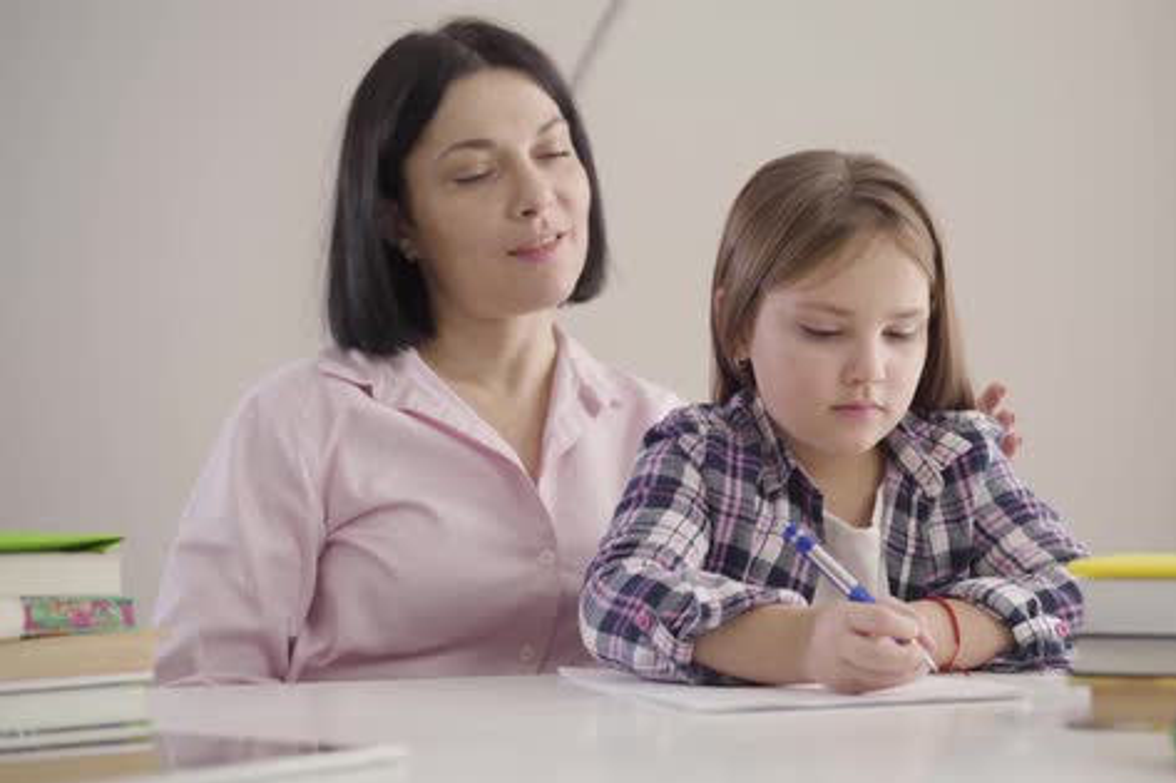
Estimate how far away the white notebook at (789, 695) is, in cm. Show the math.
Edge pixels: (570, 684), (1023, 692)
True size ~ 27.8 cm
Size in the image = sqrt((1023 - 570)**2 + (692 - 684)**2) = 453 px
Focal length ~ 2990 px
Depth = focal length * true size / size in the image = 2990 * 27.8 / 453 = 183.5 cm
